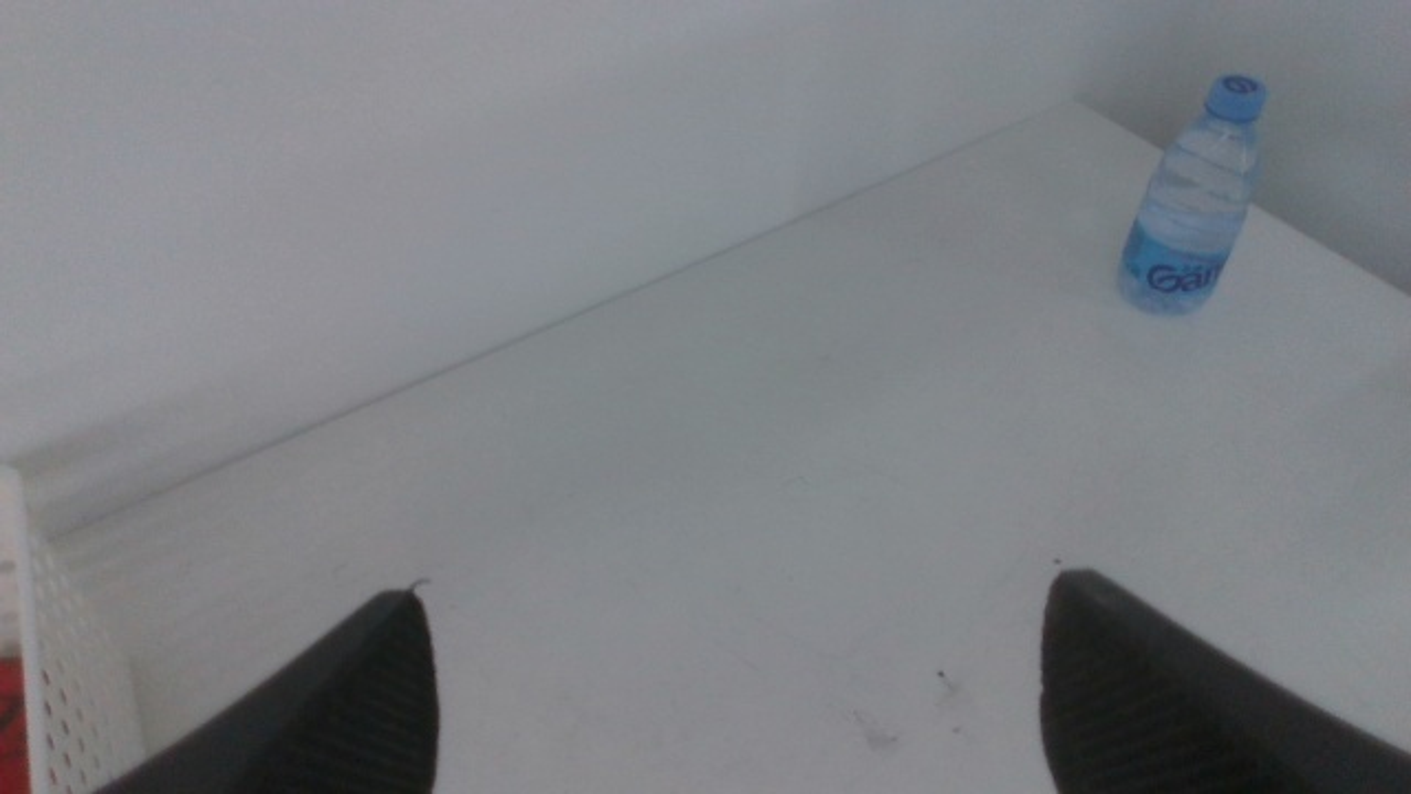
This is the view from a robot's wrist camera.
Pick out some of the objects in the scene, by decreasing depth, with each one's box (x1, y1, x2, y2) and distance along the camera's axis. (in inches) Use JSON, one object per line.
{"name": "clear plastic water bottle", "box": [1120, 75, 1268, 313], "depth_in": 24.8}
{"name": "red object", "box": [0, 659, 31, 794], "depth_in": 19.5}
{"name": "white plastic basket", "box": [0, 468, 146, 794], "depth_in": 16.8}

